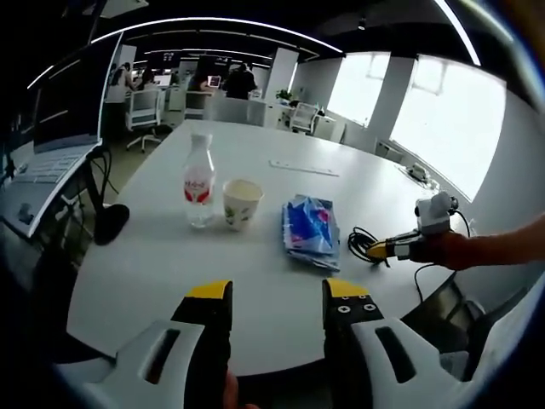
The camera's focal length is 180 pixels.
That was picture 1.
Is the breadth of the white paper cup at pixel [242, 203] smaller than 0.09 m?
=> yes
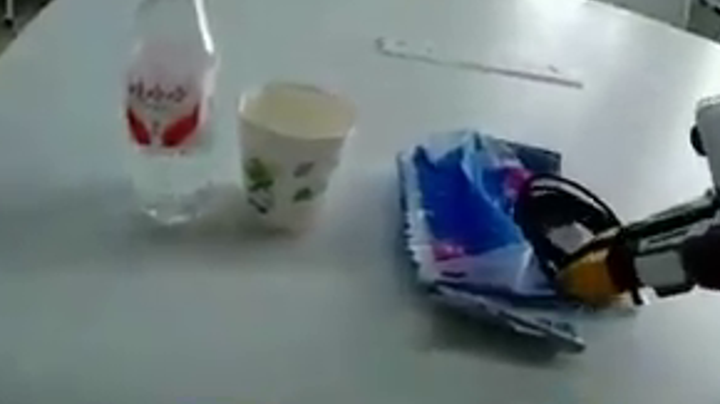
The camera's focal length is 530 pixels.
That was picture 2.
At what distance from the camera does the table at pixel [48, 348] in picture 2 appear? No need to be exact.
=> Measured from the camera, the table at pixel [48, 348] in picture 2 is 0.22 m away.
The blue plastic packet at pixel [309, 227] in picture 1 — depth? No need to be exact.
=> The blue plastic packet at pixel [309, 227] in picture 1 appears at a camera distance of 0.33 m.
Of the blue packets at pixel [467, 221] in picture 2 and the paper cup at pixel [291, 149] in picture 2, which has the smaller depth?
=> Between the blue packets at pixel [467, 221] in picture 2 and the paper cup at pixel [291, 149] in picture 2, the one closer to the camera is the paper cup.
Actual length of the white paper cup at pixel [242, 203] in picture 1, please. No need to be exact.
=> End to end, the white paper cup at pixel [242, 203] in picture 1 spans about 0.09 m.
